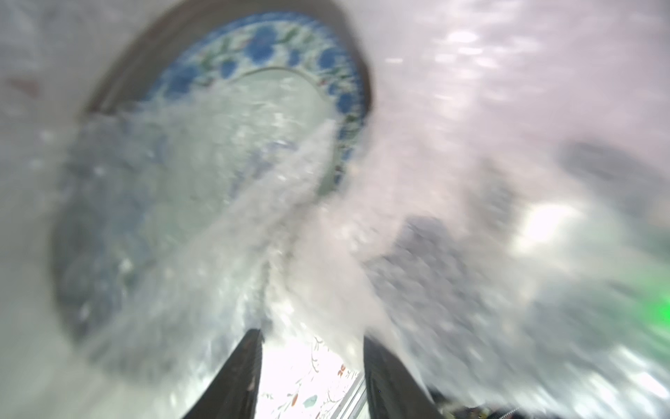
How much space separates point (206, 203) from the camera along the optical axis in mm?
96

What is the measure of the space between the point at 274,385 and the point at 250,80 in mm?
169

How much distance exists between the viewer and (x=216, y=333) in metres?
0.107

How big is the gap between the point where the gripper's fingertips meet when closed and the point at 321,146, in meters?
0.087

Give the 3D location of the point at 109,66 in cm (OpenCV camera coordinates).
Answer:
(-5.8, -3.6, 6.3)

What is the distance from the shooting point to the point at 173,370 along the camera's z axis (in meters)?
0.097

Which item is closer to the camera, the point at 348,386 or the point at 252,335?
the point at 252,335

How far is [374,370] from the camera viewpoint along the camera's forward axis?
0.075 metres

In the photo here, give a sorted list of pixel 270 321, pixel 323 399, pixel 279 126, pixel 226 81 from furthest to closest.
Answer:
pixel 323 399 → pixel 270 321 → pixel 279 126 → pixel 226 81

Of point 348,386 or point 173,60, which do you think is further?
point 348,386

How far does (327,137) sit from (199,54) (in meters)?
0.067

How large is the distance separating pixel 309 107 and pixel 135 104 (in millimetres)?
70

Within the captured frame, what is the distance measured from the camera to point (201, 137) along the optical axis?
8.8 cm

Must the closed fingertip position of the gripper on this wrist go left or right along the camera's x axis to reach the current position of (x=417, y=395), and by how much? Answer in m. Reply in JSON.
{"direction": "right", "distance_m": 0.024}

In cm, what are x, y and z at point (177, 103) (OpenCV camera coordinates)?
(-4.9, -3.2, 7.9)

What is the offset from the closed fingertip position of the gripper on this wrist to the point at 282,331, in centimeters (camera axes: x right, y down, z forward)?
(-2.5, 1.9, 4.4)

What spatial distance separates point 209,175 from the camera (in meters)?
0.094

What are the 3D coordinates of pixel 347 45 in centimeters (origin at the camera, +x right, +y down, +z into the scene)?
(1.1, -7.3, 11.4)

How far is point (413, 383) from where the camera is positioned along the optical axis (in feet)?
0.212

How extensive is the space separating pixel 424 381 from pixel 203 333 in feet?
0.391

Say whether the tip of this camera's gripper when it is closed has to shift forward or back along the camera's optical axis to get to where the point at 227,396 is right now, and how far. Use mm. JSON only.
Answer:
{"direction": "back", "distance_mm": 31}

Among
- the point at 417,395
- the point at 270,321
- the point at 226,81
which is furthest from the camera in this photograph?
the point at 270,321

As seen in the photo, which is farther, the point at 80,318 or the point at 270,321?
the point at 270,321

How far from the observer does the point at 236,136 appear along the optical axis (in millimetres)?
97

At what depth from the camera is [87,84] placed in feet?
0.201

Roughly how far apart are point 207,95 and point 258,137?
0.025 meters
